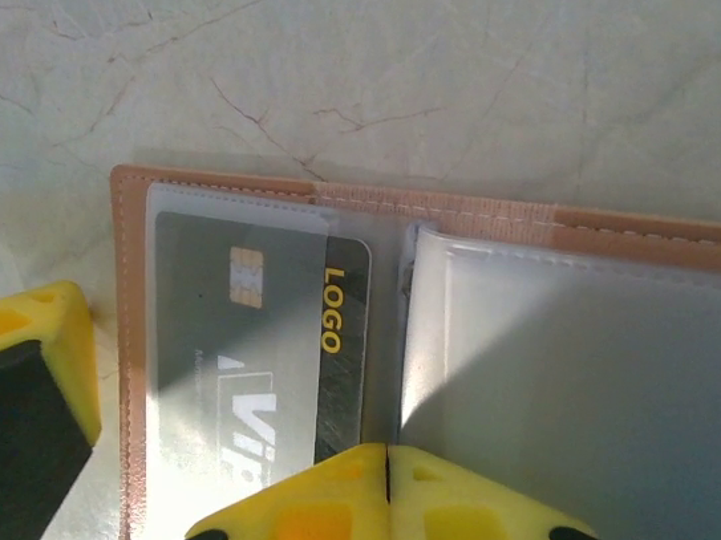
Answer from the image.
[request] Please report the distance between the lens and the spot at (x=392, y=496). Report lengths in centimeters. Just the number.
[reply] 7.1
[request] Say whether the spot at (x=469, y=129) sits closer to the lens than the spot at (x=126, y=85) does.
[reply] Yes.
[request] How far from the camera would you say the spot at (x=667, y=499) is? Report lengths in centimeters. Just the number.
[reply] 7.5
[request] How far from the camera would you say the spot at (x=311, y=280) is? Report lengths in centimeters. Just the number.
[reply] 10.1
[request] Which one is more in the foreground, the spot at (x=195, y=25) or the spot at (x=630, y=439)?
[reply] spot at (x=630, y=439)
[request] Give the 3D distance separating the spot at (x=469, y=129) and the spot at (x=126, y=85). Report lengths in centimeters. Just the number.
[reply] 8.8
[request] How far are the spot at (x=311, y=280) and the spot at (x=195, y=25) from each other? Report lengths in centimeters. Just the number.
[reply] 6.2
